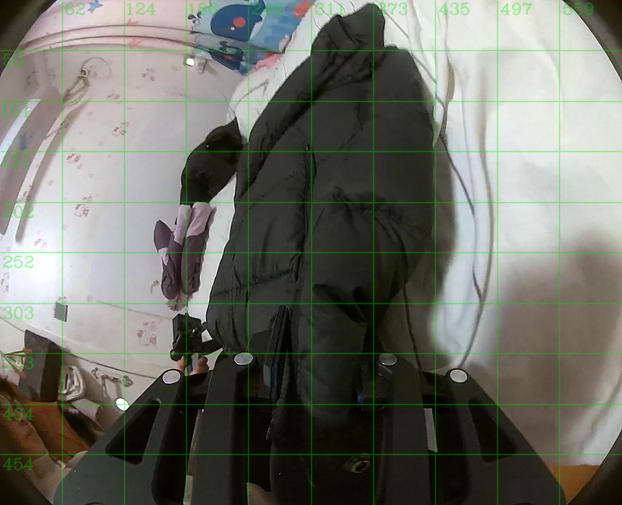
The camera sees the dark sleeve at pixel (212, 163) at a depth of 75.5cm.
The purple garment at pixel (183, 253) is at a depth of 70.0cm.
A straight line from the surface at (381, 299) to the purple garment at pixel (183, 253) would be 74.4cm long.
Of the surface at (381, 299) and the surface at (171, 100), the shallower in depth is the surface at (381, 299).
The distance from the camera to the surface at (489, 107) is 7.9cm.
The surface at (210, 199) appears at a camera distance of 86.0cm.
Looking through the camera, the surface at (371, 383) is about 7.1cm away.
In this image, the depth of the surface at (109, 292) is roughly 83.1cm.
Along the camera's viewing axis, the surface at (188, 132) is 120.2cm out.
